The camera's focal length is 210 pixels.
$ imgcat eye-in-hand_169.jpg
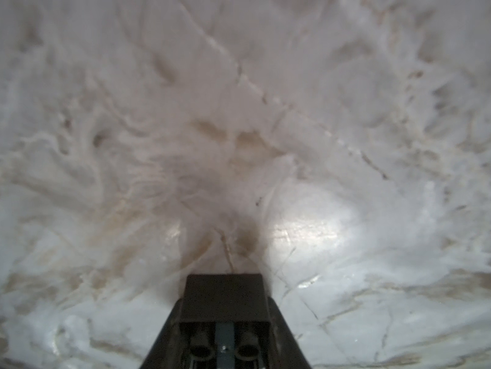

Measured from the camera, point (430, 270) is 0.09 m away.
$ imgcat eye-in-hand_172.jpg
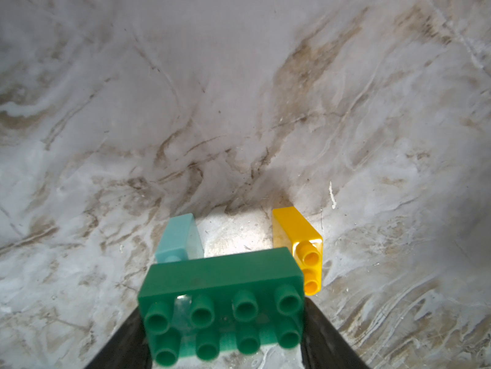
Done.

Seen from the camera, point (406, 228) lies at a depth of 0.16 m.
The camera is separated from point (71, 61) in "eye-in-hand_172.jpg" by 0.10 m.
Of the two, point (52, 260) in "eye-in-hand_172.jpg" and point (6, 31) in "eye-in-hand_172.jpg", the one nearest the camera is point (6, 31) in "eye-in-hand_172.jpg".
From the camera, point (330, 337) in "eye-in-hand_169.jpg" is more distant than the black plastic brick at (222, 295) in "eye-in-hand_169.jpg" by 0.03 m.
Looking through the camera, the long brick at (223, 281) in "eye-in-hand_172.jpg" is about 0.07 m away.
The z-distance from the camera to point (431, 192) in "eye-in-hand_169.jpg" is 0.08 m.
